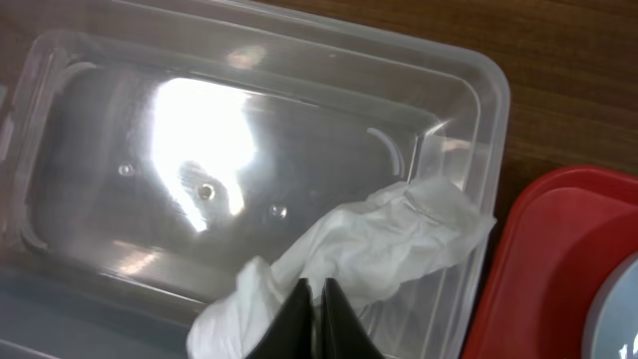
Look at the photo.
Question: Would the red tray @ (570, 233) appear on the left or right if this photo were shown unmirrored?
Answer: right

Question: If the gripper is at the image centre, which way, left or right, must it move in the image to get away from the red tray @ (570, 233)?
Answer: left

